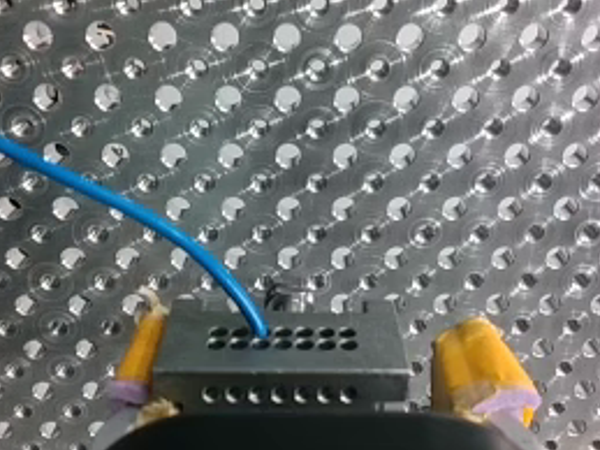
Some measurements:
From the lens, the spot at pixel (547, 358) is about 28.1 cm away.
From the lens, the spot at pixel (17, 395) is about 27.1 cm away.
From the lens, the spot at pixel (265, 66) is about 22.7 cm away.
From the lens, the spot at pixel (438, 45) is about 22.5 cm away.
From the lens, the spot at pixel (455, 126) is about 23.8 cm away.
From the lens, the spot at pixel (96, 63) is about 22.2 cm away.
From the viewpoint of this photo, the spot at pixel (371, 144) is 23.9 cm away.
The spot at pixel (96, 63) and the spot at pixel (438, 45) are 10.9 cm apart.
